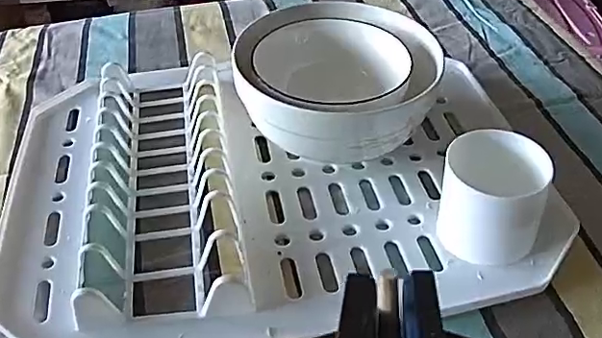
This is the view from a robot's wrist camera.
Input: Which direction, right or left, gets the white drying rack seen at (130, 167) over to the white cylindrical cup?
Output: right
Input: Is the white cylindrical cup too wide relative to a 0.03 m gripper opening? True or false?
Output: true
